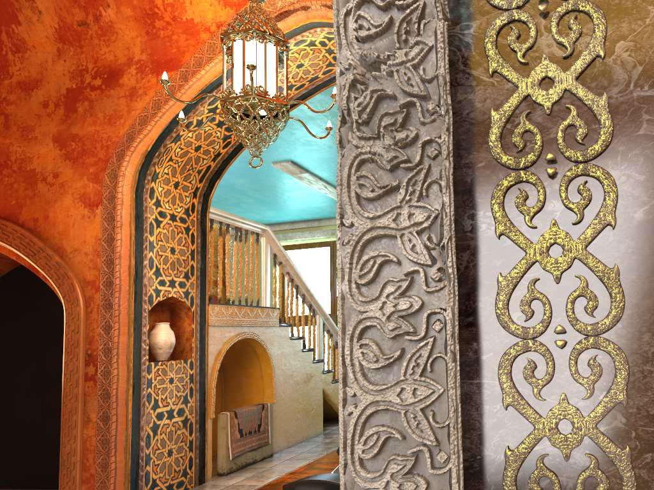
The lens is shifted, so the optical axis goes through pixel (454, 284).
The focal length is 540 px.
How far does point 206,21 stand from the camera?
5.06m

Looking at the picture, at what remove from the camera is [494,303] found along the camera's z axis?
110 cm

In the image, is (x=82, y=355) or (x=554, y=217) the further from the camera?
(x=82, y=355)

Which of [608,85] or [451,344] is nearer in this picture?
[451,344]

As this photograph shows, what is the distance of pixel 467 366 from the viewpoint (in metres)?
1.10

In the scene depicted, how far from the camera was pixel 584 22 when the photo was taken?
1.11 metres

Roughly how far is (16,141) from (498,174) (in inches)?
253

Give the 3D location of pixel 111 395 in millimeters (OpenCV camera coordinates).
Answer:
(-3106, 1003, 4899)

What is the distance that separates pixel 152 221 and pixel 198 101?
49.6 inches

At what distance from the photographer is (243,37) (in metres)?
3.71

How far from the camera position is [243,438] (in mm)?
6551

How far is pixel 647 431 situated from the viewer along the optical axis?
40.1 inches

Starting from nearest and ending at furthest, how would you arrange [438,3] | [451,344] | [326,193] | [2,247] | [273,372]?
[451,344]
[438,3]
[2,247]
[273,372]
[326,193]

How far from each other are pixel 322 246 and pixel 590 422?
1284 cm

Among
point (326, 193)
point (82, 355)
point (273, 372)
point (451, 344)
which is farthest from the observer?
point (326, 193)

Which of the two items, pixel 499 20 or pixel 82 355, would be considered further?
pixel 82 355

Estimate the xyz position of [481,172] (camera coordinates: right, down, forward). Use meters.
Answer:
(0.05, -0.23, 1.13)

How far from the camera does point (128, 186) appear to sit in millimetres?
5132

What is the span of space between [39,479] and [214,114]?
192 inches

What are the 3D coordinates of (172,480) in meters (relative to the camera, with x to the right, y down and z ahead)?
(-2.84, 1.97, 5.47)

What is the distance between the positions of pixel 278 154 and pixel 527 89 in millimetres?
8157

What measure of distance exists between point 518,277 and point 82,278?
5523 millimetres

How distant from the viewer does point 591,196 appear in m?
1.07
